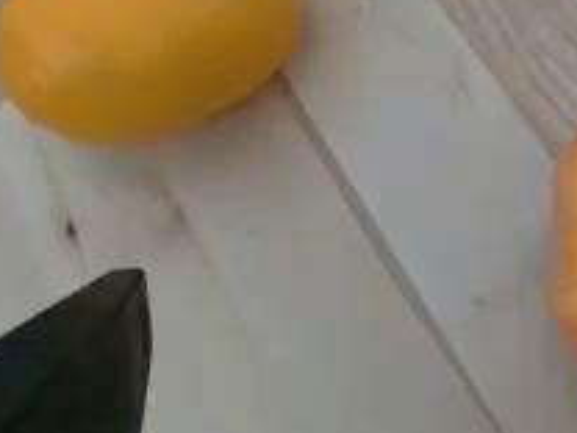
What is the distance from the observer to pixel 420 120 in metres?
0.223

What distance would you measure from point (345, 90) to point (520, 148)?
0.048 meters

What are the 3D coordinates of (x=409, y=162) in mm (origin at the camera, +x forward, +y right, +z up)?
(223, 30, 14)

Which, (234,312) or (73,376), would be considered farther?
(234,312)

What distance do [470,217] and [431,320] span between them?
0.026 m

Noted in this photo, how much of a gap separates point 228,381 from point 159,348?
23 millimetres

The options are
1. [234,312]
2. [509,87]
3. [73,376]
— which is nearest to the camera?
[73,376]

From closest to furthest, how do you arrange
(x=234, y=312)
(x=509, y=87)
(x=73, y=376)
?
(x=73, y=376) < (x=509, y=87) < (x=234, y=312)

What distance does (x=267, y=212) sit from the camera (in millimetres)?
237

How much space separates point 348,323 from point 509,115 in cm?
6.4

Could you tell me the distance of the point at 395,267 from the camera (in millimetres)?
221

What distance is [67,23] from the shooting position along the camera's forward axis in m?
0.205

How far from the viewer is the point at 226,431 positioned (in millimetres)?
233

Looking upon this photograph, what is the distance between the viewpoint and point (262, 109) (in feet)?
0.793

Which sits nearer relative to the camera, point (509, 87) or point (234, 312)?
point (509, 87)

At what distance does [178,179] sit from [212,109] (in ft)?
0.119

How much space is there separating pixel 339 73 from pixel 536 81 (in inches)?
2.01

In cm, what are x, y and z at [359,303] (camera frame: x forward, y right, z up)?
(22.3, 1.8, -2.1)

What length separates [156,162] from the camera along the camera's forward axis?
9.96 inches

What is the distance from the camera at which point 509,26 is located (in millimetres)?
217

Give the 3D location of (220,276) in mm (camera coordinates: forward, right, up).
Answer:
(240, -18, -15)

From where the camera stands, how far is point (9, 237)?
271 millimetres
